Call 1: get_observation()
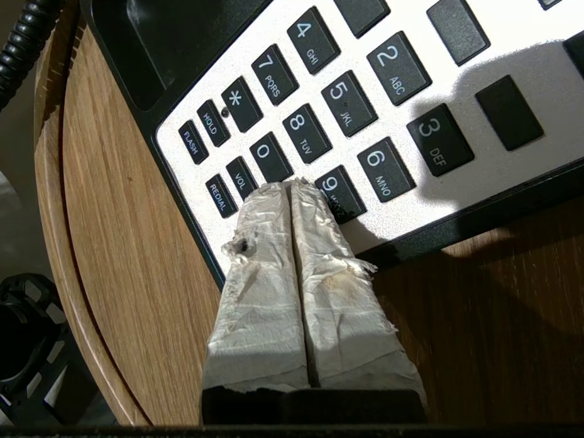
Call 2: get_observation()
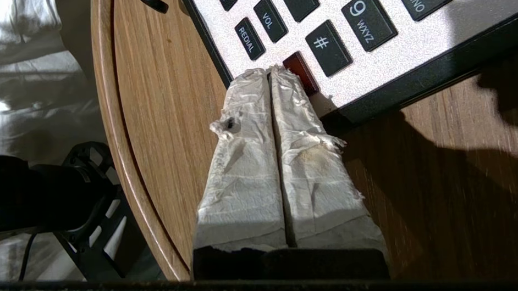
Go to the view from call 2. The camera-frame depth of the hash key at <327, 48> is 11 cm.
